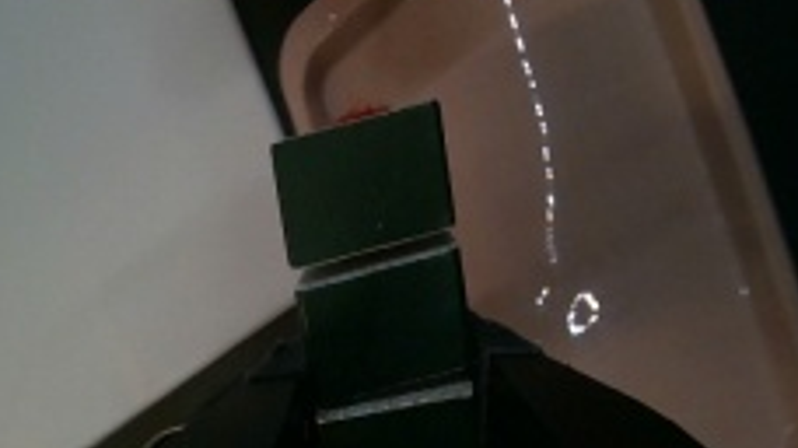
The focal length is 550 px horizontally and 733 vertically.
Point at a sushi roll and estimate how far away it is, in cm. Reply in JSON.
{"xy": [372, 327], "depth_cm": 11.1}
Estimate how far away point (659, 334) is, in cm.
21.6
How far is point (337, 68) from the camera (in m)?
0.235
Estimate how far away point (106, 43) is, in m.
0.253
